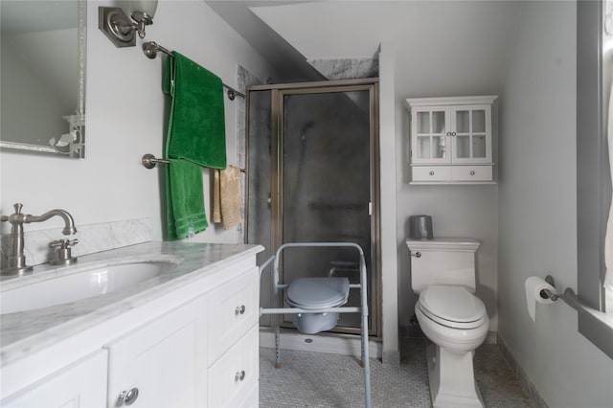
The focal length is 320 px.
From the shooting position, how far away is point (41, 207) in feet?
3.29

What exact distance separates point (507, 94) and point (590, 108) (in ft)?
3.59

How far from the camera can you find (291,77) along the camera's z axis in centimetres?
313

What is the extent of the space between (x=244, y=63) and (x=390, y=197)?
1526 mm

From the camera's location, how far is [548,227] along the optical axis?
1.54 meters

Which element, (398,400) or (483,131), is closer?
(398,400)

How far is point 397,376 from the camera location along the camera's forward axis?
1925 mm

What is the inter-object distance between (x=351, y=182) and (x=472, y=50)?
1.21 metres

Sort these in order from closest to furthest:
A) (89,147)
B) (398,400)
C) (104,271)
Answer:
(104,271)
(89,147)
(398,400)

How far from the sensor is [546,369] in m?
1.55

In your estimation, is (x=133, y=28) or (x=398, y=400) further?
(x=398, y=400)

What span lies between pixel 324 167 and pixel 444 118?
3.01 feet

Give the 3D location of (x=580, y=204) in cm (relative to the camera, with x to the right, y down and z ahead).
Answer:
(106, 0, 123)

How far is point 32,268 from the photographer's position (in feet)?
2.86

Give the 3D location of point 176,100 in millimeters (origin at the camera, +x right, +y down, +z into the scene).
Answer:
(-629, -503, 1542)

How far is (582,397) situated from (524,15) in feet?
6.39

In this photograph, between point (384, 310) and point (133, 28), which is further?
point (384, 310)

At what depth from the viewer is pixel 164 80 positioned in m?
1.55

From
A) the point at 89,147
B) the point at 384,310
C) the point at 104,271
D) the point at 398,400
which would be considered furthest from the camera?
the point at 384,310

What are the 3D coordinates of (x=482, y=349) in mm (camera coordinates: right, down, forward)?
(1253, 1034, 2270)

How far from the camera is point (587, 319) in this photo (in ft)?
3.81

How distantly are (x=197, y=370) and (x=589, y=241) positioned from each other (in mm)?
1405

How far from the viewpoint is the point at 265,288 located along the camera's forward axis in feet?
7.93
